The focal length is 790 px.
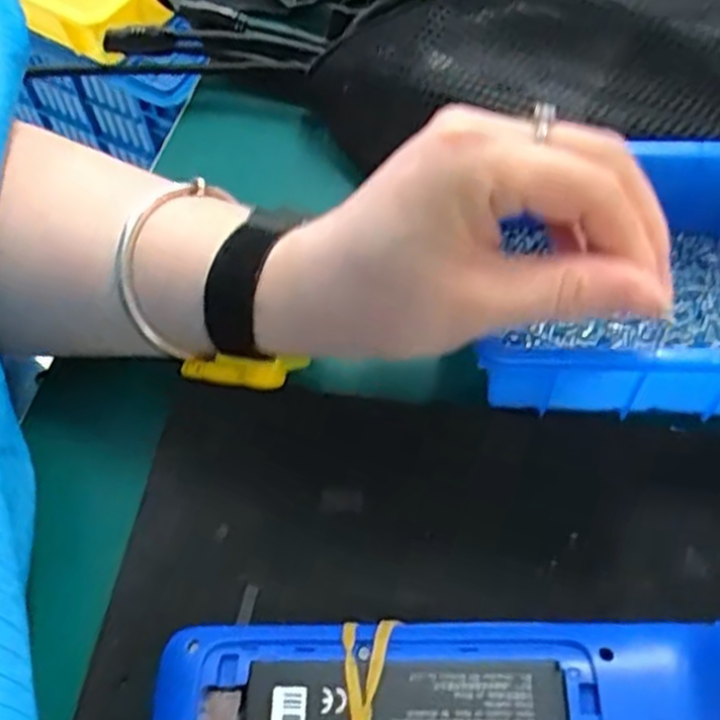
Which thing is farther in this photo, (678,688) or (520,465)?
(520,465)

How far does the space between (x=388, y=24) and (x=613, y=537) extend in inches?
9.02

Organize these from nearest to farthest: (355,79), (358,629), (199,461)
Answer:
(358,629) → (199,461) → (355,79)

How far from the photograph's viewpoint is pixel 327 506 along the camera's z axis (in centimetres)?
27.5

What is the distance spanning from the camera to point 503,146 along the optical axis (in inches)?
8.64

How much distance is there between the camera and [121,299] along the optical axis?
275 millimetres

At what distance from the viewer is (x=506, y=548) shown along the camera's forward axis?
26.5 cm

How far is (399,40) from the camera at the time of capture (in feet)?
1.114

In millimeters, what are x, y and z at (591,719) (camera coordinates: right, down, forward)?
(64, 99, 220)

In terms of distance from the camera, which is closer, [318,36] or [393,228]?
[393,228]

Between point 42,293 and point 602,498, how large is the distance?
21.2 centimetres

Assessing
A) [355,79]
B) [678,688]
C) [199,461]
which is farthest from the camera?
[355,79]

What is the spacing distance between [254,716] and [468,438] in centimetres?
11.9

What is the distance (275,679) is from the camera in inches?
9.18

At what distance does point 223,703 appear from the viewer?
237 millimetres

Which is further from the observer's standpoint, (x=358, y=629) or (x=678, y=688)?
(x=358, y=629)

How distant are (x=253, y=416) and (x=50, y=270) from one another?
0.092 meters

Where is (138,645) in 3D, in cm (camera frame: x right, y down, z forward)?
(-7.2, 9.2, 26.1)

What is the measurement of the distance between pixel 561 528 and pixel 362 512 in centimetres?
6.8

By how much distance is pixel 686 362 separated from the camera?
0.822 feet

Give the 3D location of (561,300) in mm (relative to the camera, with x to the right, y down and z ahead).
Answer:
(59, -17, 227)

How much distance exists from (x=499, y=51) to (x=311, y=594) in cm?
22.1

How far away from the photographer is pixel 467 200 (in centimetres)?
21.4
